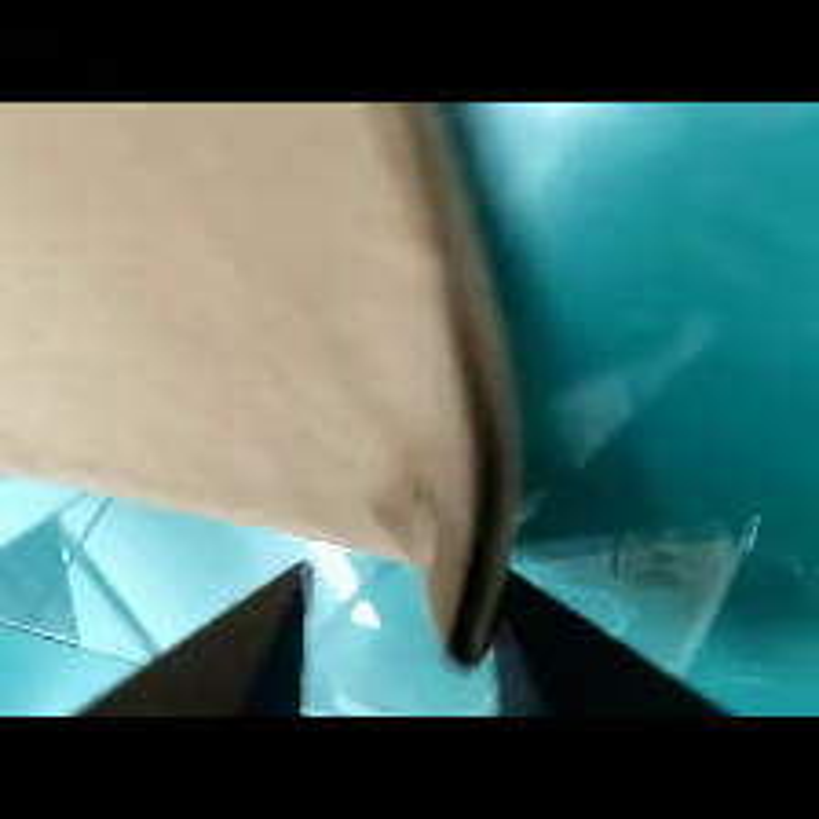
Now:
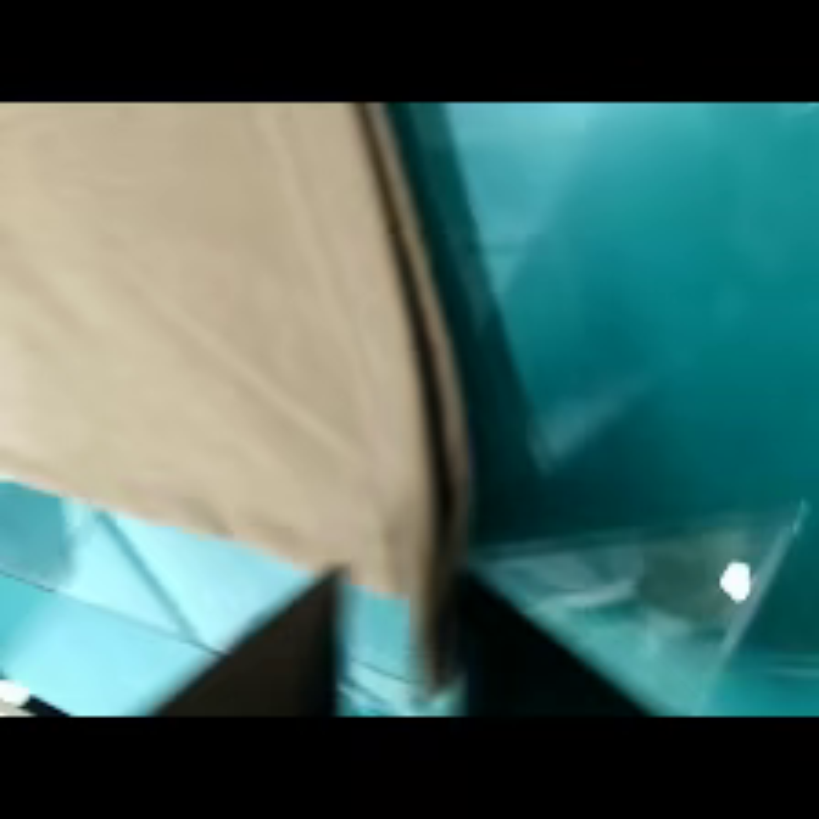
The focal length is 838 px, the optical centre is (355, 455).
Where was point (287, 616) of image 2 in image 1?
on the gripper
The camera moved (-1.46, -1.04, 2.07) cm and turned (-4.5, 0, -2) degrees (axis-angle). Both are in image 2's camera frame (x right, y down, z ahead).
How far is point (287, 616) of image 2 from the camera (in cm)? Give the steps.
Match in image 1: it moves with the camera, so can't triangulate
Estimated depth: about 13.6 cm
